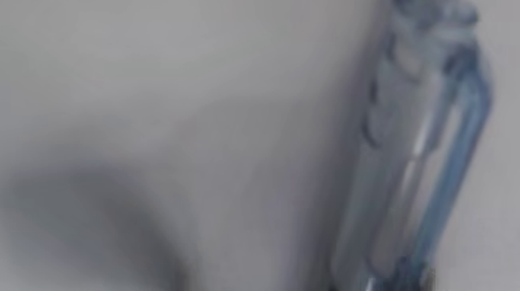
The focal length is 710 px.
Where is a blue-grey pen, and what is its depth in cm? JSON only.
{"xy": [427, 108], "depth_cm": 9.8}
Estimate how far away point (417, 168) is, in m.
0.103
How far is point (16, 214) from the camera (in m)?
0.110
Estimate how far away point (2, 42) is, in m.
0.095
